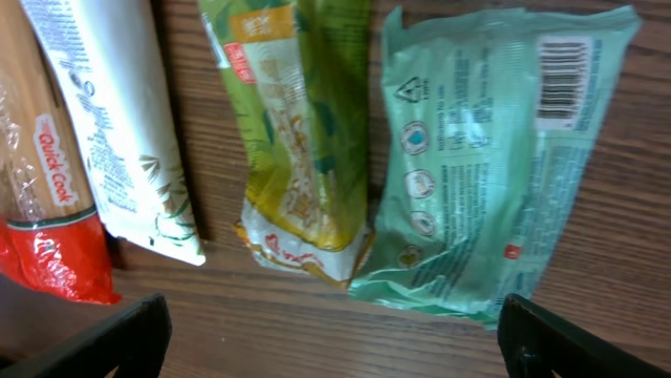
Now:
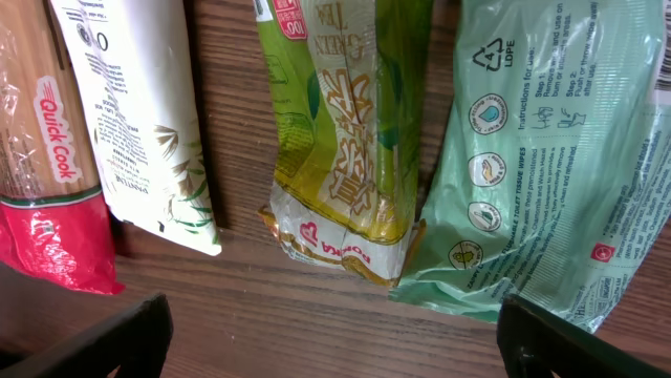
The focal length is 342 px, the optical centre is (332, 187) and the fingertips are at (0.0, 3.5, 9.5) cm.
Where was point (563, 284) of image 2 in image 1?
[484, 279]
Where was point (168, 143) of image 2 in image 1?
[151, 169]
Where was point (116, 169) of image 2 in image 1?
[108, 192]
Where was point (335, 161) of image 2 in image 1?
[291, 181]
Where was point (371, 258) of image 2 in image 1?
[324, 264]
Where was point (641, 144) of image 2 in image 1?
[531, 161]
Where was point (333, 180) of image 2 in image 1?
[290, 197]
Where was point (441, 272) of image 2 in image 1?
[390, 273]
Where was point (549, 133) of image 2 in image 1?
[465, 153]
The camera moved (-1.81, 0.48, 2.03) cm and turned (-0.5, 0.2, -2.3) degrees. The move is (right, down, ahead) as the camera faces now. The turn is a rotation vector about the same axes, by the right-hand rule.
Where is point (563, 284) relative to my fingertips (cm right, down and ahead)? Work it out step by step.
In image 1: (484, 279)
Lens distortion: small
Without the rotation = (484, 279) rotated by (0.5, -0.2, 2.3) degrees = (478, 282)
Disparity in x = 478 - 563 = -85 px
Pixels from centre = 478 - 332 = 146 px
Depth = (focal length · move right - pixels from centre · move ahead) / disparity = (342 · (-1.81) - 146 · 2.03) / (-85) = (-619.02 - 296.38) / (-85) = -915.4 / (-85) = 10.8 cm
Right of the camera = (x - centre x) · depth / focal length = (563 - 332) · 10.8 / 342 = 7.3 cm
Down from the camera = (y - centre y) · depth / focal length = (284 - 187) · 10.8 / 342 = 3.1 cm
Offset = (right, down, depth) - fingertips = (7.3, 3.1, 10.8) - (0.0, 3.5, 9.5) = (7.3, -0.4, 1.3) cm
Would closing now pinch that exact spot? no
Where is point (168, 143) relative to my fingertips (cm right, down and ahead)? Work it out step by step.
In image 1: (151, 169)
Lens distortion: small
Without the rotation = (151, 169) rotated by (0.5, -0.2, 2.3) degrees = (150, 159)
Disparity in x = 150 - 168 = -18 px
Pixels from centre = 150 - 332 = -182 px
Depth = (focal length · move right - pixels from centre · move ahead) / disparity = (342 · (-1.81) - (-182) · 2.03) / (-18) = (-619.02 - (-369.46)) / (-18) = -249.56 / (-18) = 13.9 cm
Right of the camera = (x - centre x) · depth / focal length = (168 - 332) · 13.9 / 342 = -6.7 cm
Down from the camera = (y - centre y) · depth / focal length = (143 - 187) · 13.9 / 342 = -1.8 cm
Offset = (right, down, depth) - fingertips = (-6.7, -1.8, 13.9) - (0.0, 3.5, 9.5) = (-6.7, -5.3, 4.4) cm
Would closing now pinch that exact spot? no
